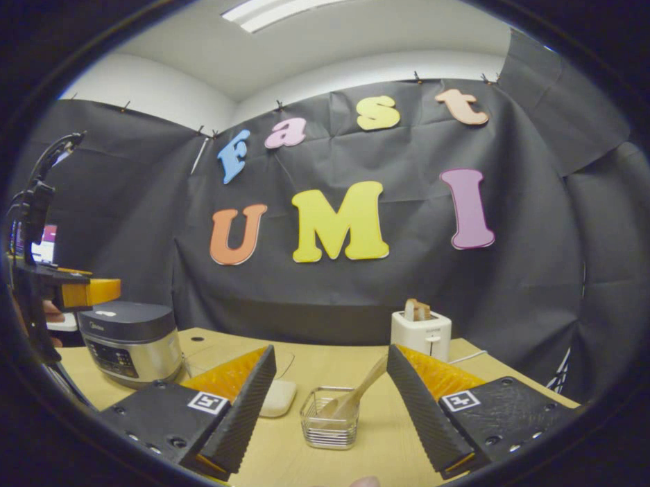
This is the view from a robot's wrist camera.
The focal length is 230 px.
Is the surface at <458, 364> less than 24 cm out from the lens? No.
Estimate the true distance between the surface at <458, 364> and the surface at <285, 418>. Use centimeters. 48.0
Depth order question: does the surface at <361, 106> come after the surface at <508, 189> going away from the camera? Yes.
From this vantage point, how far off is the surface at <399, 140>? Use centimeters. 77.0
